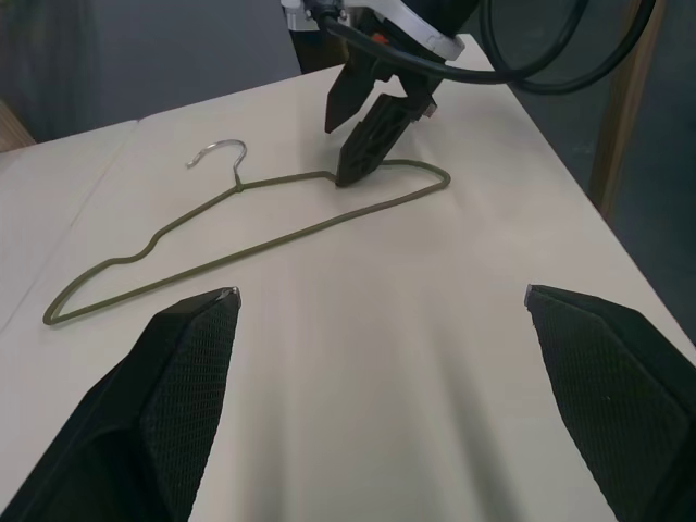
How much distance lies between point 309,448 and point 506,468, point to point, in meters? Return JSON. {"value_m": 0.072}
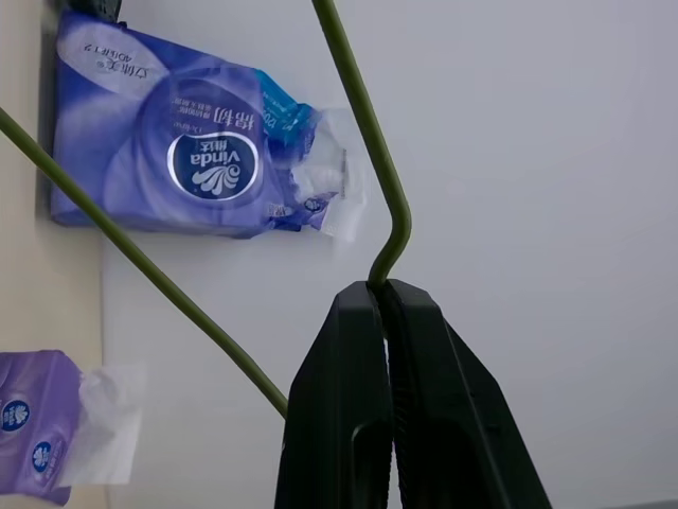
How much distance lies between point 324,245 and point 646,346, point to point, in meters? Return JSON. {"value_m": 0.685}
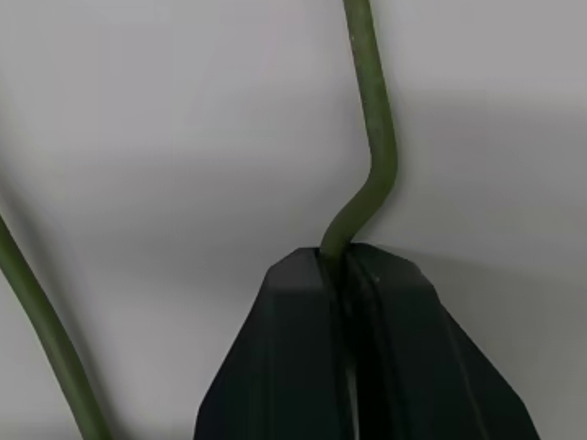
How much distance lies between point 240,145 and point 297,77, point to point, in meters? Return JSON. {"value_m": 0.013}
